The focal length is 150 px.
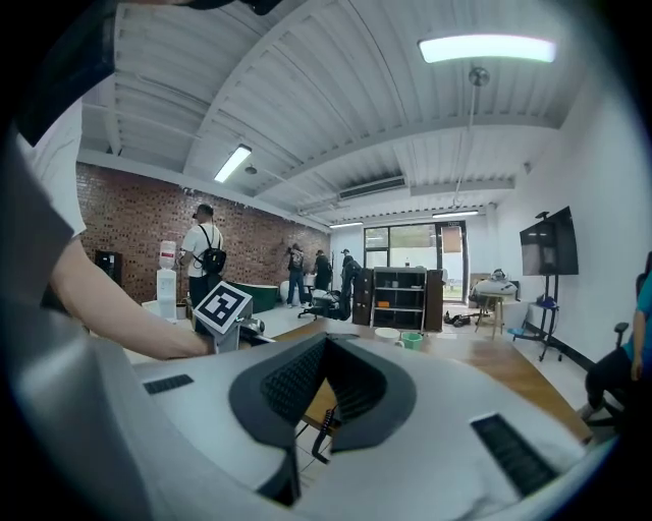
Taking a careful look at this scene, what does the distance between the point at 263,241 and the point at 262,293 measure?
1343 millimetres

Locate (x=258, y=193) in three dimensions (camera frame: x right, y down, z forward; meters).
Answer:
(-1.603, -1.473, 3.346)

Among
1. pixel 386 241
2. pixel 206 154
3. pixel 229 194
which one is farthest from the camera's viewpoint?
pixel 386 241

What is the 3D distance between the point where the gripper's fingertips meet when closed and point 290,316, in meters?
3.29

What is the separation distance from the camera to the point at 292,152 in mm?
2244

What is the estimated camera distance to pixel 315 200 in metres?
4.10

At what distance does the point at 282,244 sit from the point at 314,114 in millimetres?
3290

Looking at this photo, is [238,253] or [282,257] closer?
[238,253]

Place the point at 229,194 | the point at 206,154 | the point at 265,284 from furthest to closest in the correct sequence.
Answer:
the point at 265,284
the point at 229,194
the point at 206,154

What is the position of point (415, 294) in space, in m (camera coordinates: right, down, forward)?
(1.471, 0.642, 2.289)

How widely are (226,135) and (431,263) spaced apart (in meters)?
5.83

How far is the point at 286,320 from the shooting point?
2.87m

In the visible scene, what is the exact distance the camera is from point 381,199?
3.15 metres

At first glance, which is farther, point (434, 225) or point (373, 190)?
point (434, 225)

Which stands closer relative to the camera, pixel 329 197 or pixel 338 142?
pixel 338 142

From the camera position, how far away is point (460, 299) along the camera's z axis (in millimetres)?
3670

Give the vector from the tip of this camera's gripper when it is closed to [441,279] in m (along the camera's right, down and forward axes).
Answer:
(1.619, 0.277, 1.730)

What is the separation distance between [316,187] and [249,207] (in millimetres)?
1690

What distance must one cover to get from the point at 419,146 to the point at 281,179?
2.45 metres

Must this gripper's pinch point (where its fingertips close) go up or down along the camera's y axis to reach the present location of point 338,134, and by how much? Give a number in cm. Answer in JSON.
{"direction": "up", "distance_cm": 178.5}

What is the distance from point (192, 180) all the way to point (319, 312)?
11.597 feet

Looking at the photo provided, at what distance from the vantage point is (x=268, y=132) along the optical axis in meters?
1.80

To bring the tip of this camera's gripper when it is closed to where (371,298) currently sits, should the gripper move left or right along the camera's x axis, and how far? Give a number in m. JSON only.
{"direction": "right", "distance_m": 0.668}

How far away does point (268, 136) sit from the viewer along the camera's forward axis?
6.165 ft

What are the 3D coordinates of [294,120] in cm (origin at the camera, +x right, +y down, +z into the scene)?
(-40.5, -178.0, 161.7)

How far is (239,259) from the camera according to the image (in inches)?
129.16

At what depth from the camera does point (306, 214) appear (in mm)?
4369
